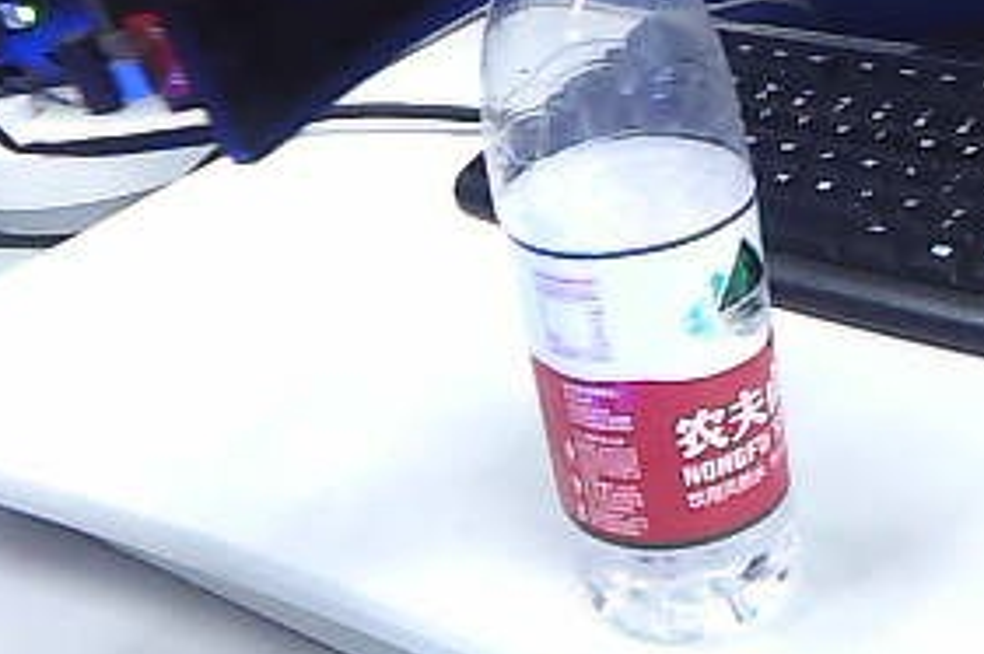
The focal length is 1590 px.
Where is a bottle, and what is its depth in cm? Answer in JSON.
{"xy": [611, 106], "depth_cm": 35.4}
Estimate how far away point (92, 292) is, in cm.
67.0
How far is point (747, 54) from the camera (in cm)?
71.3
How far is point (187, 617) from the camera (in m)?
0.541
